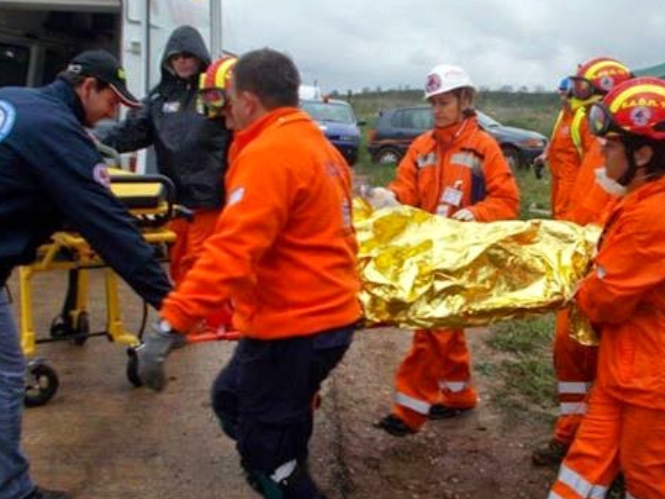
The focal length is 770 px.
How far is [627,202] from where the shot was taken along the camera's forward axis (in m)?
2.63

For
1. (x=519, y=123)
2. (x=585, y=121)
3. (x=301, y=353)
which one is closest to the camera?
(x=301, y=353)

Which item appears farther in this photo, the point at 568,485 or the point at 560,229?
the point at 560,229

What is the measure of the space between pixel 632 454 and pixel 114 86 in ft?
7.94

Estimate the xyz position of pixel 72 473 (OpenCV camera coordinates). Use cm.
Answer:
(-116, 100, 360)

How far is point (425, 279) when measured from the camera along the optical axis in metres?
3.02

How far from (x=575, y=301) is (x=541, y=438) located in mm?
1333

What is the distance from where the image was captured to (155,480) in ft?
11.6

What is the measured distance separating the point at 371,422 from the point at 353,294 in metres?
1.79

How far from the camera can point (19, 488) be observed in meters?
3.18

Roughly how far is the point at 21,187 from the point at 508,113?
42622 millimetres

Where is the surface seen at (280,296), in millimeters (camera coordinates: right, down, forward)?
(-165, 152, 2518)

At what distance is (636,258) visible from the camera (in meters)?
2.55

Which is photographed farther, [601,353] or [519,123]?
[519,123]

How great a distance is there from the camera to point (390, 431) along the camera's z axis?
157 inches

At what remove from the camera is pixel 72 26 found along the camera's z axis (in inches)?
366

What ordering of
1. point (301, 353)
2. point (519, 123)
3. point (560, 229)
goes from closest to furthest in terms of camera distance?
point (301, 353) < point (560, 229) < point (519, 123)

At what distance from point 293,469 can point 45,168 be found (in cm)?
135

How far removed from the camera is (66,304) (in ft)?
16.4

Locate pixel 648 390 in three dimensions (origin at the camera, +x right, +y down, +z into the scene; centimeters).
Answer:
(108, 48, 260)

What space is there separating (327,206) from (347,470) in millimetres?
1638

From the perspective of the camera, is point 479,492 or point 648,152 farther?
point 479,492

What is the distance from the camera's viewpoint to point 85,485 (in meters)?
3.49
